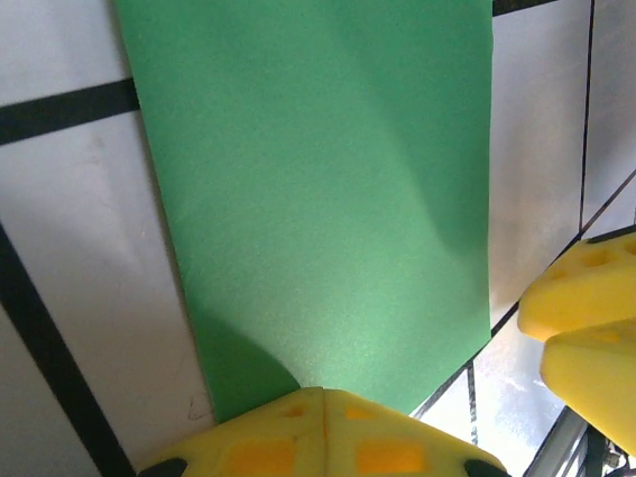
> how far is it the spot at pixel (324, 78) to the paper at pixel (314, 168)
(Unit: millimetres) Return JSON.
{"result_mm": 16}
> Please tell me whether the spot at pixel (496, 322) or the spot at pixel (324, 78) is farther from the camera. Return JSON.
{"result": "spot at pixel (496, 322)"}
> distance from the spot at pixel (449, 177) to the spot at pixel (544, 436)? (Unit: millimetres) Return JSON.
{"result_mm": 175}
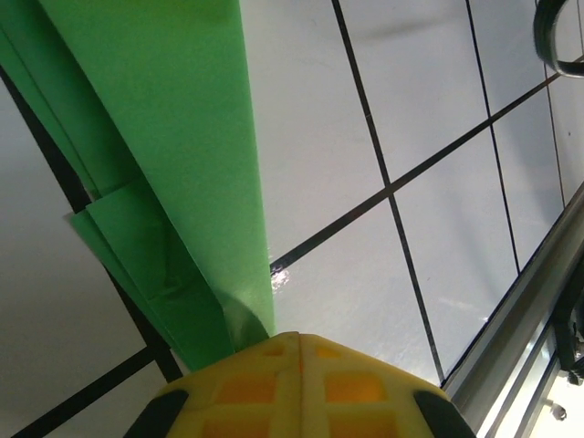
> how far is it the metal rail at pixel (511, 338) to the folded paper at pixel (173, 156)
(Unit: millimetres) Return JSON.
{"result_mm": 230}
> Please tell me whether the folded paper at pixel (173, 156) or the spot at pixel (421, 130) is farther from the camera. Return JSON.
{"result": "spot at pixel (421, 130)"}
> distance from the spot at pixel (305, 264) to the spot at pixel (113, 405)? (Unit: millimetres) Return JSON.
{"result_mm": 64}
